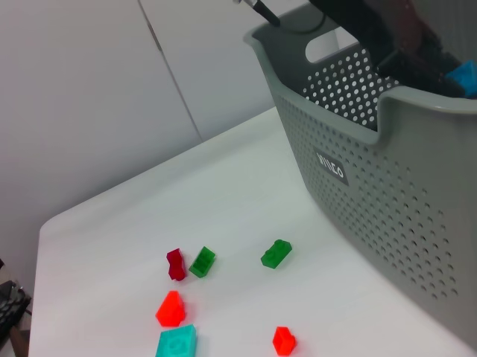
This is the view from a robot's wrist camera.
Query: Hit the grey perforated storage bin at (390, 171) from its left side, as seen in the image: would it move toward the picture's middle?
Result: No
Query: To make the small green block at (276, 254)'s bounding box enclose the red block at (171, 312) as well, do you extend it on the left or right side?
Result: Left
